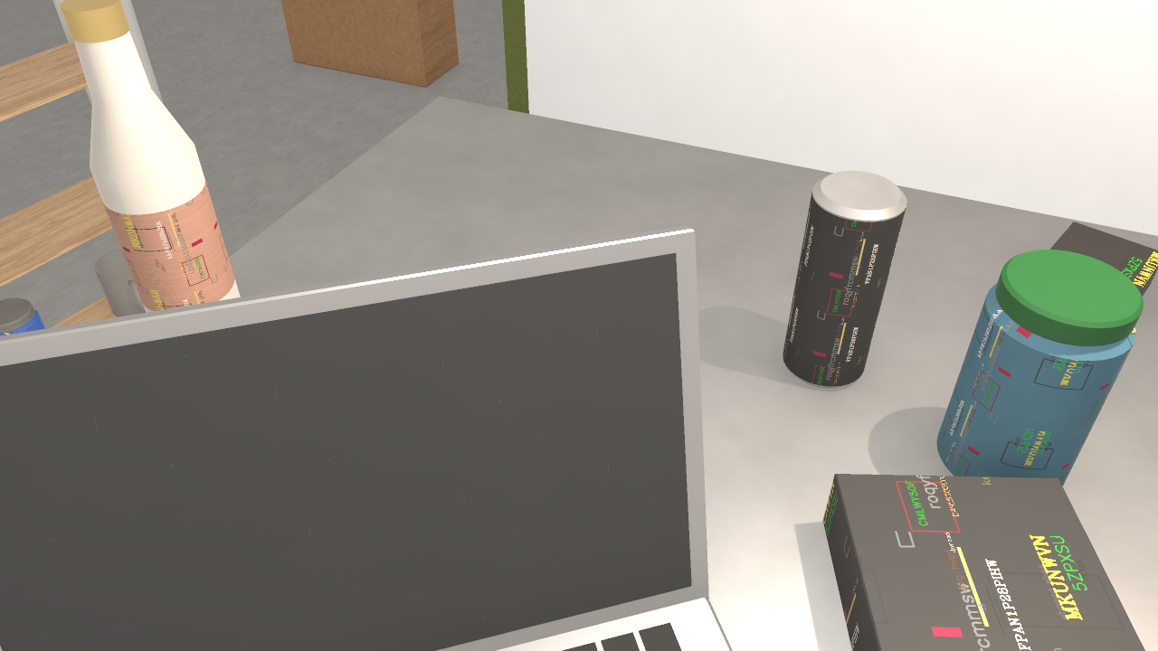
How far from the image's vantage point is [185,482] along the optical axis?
35.6cm

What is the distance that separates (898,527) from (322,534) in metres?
0.275

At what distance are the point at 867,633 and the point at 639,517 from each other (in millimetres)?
116

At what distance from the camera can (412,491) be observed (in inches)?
15.12

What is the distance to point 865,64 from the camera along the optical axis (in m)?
0.959

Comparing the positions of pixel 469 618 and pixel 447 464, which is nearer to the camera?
pixel 447 464

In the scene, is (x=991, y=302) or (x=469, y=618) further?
(x=991, y=302)

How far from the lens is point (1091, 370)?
43.9cm

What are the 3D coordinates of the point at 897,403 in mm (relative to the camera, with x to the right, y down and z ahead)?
(203, 50, 572)

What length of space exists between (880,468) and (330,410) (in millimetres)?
328

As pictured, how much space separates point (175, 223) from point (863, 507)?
428mm

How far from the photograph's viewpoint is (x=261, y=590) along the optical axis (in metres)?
0.382

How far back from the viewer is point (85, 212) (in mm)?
1414

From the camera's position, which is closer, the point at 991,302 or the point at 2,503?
the point at 2,503

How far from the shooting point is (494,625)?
419mm

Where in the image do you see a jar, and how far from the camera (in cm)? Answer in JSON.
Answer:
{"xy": [1039, 366], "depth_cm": 44.5}

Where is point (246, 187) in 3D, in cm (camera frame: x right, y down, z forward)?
(-86.1, -35.7, 233.1)

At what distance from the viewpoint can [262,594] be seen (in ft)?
1.255

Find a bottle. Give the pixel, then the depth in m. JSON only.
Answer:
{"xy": [147, 169], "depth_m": 0.522}
